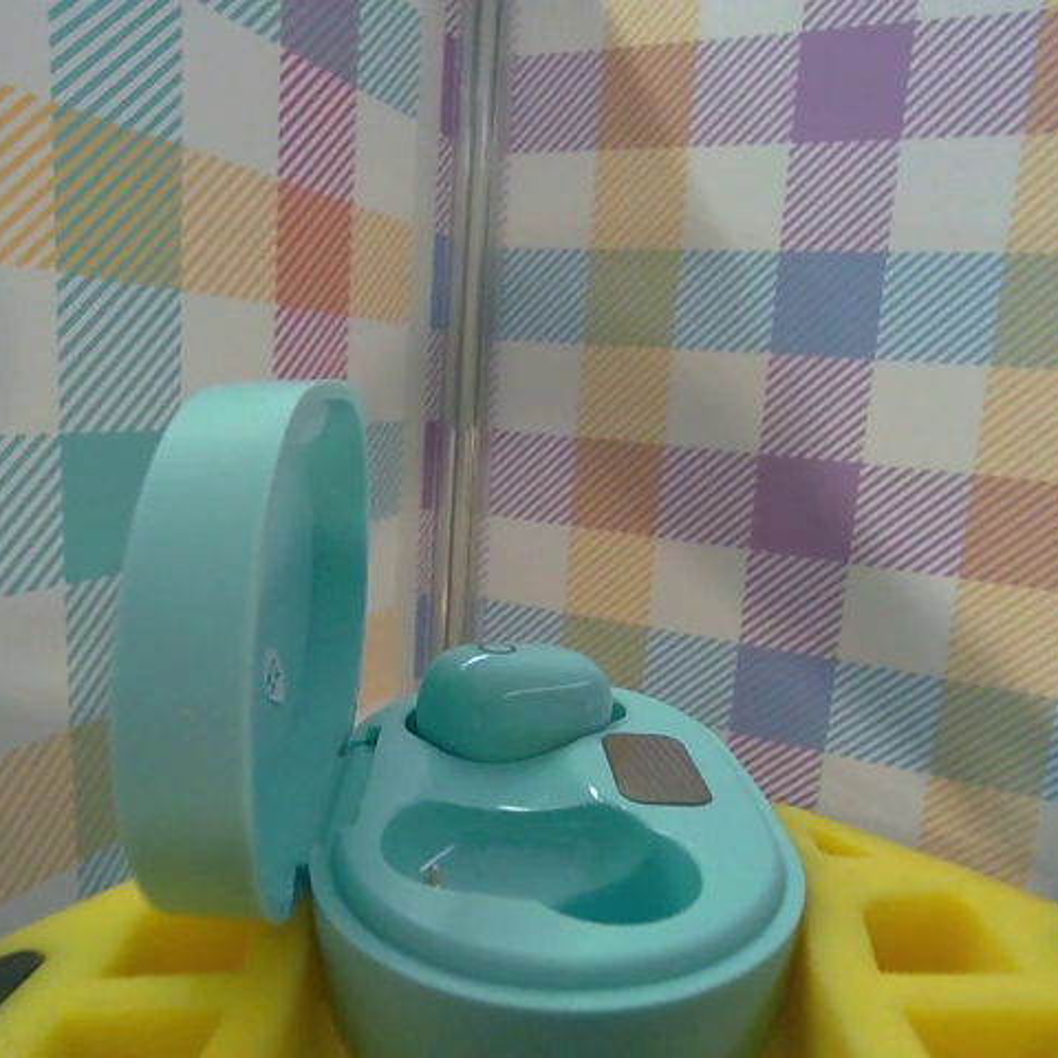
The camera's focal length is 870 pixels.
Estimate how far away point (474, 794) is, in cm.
7.6
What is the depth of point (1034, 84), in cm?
65.7
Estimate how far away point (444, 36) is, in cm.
78.2
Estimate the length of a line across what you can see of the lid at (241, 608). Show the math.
Actual size: about 3.9 cm
Edges: (217, 913), (260, 384)
Size in the image = sqrt((260 - 217)^2 + (913 - 384)^2) = 531 px
